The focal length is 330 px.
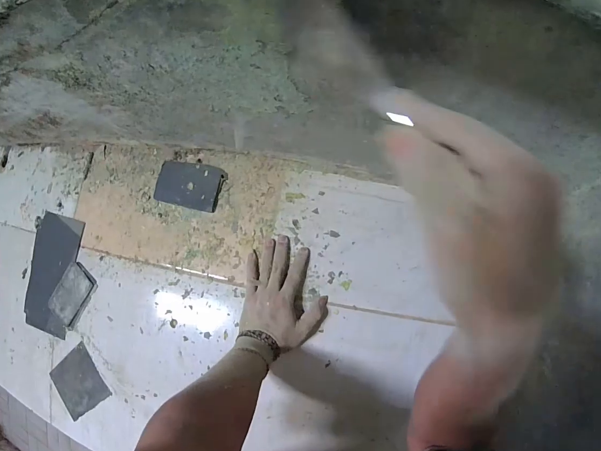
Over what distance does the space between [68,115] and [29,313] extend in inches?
16.74

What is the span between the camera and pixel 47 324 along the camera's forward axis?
50.3cm

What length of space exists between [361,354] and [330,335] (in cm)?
5.3

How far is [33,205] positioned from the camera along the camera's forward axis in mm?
564

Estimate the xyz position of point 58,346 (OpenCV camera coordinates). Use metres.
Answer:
(-0.477, 0.231, 0.494)

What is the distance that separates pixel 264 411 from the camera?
44.0 cm

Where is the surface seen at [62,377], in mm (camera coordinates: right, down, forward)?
(-473, 293, 480)

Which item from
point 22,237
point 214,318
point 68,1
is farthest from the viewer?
point 22,237

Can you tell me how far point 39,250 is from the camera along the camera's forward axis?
1.774 ft

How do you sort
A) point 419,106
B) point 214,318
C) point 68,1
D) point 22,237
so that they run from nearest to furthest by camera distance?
point 419,106 < point 68,1 < point 214,318 < point 22,237

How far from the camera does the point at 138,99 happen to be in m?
0.369

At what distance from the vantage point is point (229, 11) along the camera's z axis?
0.695 feet

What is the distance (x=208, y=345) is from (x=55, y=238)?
0.398 m

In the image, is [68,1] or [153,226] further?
[153,226]

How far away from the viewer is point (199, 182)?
51.0 centimetres

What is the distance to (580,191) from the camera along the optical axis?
0.987 ft

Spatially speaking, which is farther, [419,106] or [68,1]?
[68,1]

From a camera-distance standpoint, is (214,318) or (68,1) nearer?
(68,1)

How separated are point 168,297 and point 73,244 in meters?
0.241

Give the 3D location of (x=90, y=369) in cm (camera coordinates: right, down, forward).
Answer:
(-38.6, 26.0, 47.9)

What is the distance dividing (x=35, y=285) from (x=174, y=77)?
549 millimetres

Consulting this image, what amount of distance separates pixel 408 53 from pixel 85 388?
2.284 ft

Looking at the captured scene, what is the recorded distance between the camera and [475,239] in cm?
11.5
